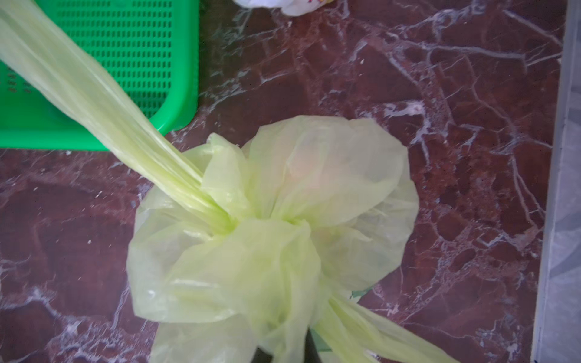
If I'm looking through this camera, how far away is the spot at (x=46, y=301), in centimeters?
Estimated at 27.8 centimeters.
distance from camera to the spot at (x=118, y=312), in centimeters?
It's roughly 27.5 centimeters from the lens.
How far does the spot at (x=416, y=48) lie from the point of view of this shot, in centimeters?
It's about 25.9 centimeters away.
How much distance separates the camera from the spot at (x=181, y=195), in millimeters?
108 millimeters.
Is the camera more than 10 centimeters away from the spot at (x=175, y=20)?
yes
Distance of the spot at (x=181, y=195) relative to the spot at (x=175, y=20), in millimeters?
About 150 millimeters, straight-line.
